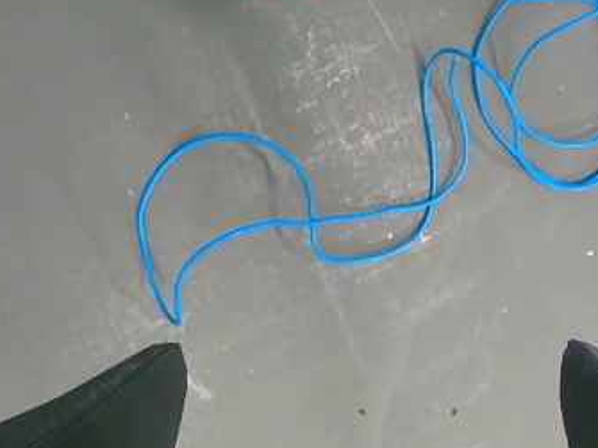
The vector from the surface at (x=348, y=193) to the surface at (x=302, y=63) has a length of 5.6 centimeters.
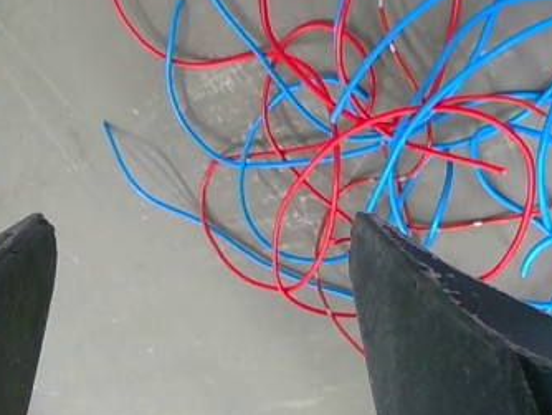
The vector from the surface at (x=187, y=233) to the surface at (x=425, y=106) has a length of 13.5 centimeters.
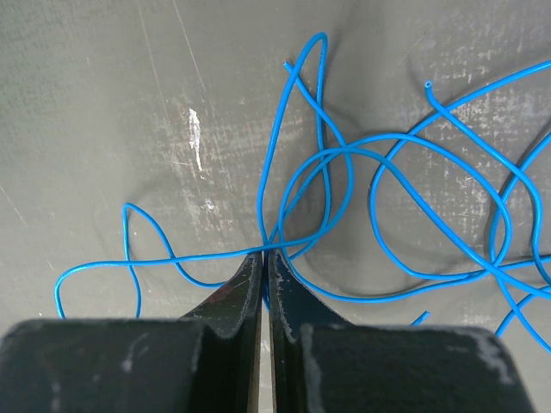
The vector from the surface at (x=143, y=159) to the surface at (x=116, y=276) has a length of 8.2 centimeters.
